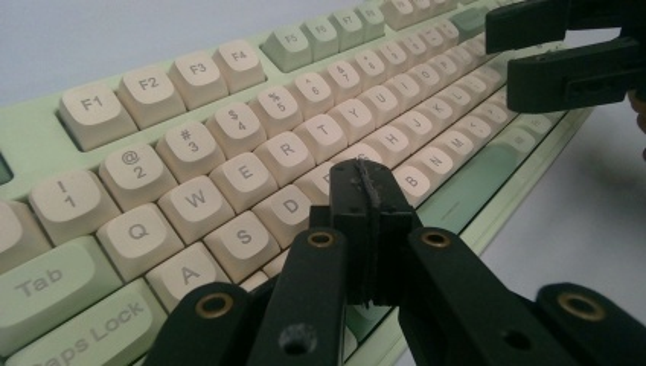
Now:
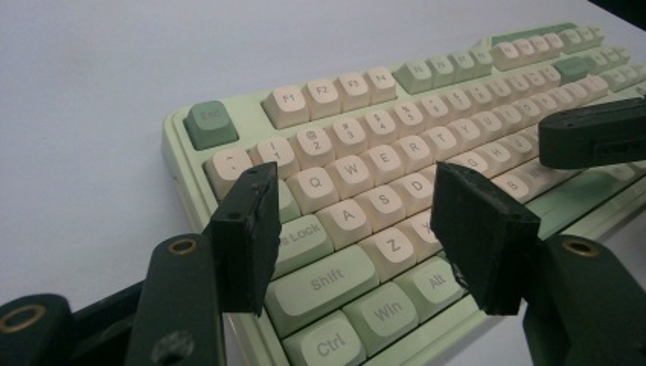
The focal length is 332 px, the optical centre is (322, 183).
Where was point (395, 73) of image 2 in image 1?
[263, 46]
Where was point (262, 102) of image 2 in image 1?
[57, 112]
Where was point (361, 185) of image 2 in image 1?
[213, 219]
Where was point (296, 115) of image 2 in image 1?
[110, 126]
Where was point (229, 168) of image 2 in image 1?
out of view
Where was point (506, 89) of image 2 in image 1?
[400, 54]
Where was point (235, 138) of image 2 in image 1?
[7, 176]
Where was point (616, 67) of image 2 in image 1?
hidden
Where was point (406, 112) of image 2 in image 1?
[274, 101]
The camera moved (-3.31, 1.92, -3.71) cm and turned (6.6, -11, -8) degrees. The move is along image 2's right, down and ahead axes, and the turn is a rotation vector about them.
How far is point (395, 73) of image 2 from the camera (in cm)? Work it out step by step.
In image 1: (263, 46)
Lens distortion: small
With the camera's turn undone = (263, 46) rotated by (-6.6, 11, 8) degrees = (344, 88)
Parallax in x = 344 - 395 = -51 px
Pixels from centre = 344 - 322 = 22 px
Depth = (focal length * move right - pixels from centre * move ahead) / parallax = (332 * (-3.31) - 22 * (-3.71)) / (-51) = (-1098.92 - (-81.62)) / (-51) = -1017.3 / (-51) = 19.9 cm
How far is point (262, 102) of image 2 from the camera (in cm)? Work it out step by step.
In image 1: (57, 112)
Lens distortion: small
With the camera's turn undone = (57, 112) rotated by (-6.6, 11, 8) degrees = (160, 130)
Parallax in x = 160 - 262 = -102 px
Pixels from centre = 160 - 322 = -162 px
Depth = (focal length * move right - pixels from centre * move ahead) / parallax = (332 * (-3.31) - (-162) * (-3.71)) / (-102) = (-1098.92 - 601.02) / (-102) = -1699.94 / (-102) = 16.7 cm
